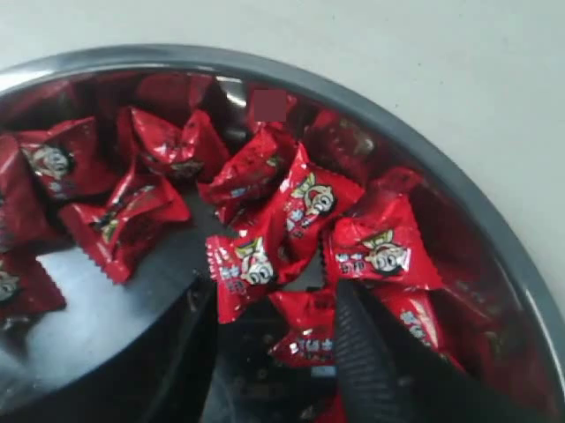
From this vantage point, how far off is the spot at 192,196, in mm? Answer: 155 millimeters
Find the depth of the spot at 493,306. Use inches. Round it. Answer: 5 inches
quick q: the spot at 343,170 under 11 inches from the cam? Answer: yep
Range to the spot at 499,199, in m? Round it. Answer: 0.17 meters
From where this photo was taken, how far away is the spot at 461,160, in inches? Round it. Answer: 7 inches
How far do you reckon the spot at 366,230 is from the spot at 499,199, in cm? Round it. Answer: 6 centimeters
